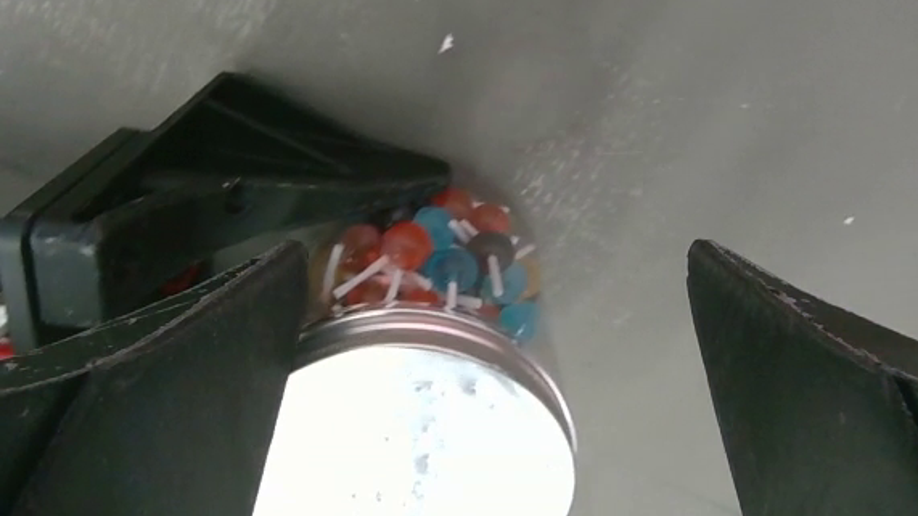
L/R of the dimpled round silver metal lid w.r.t. gripper: left
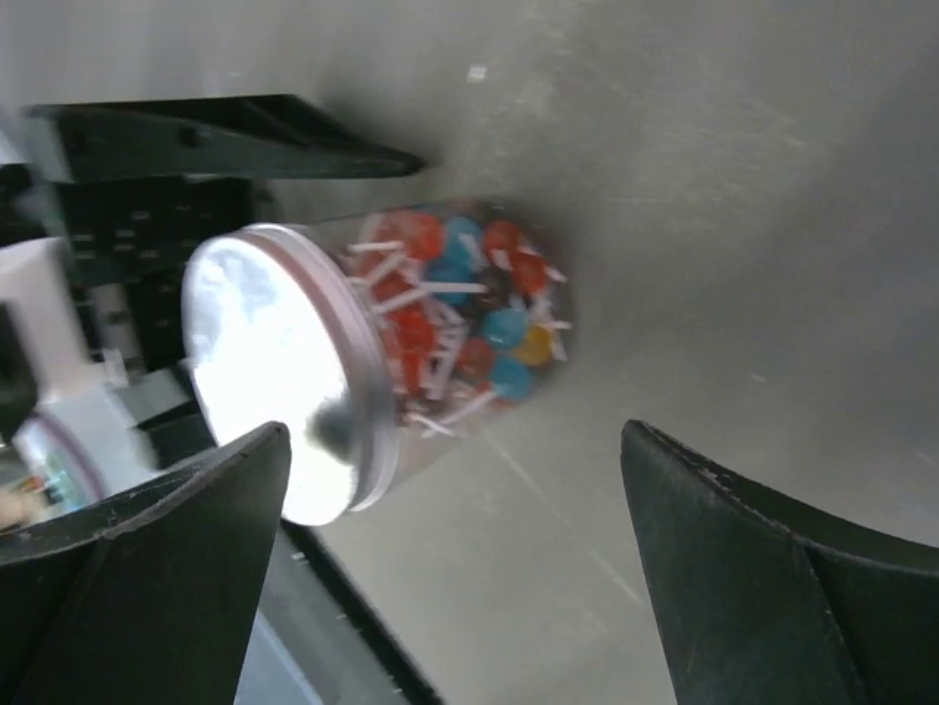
L/R of the lid at pixel (282, 341) w.r.t. gripper: left
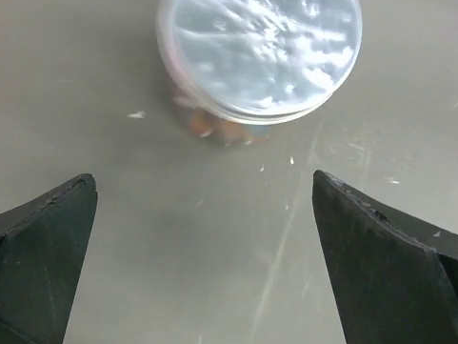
L/R of the dimpled round silver metal lid at pixel (264, 19) w.r.t. gripper: right
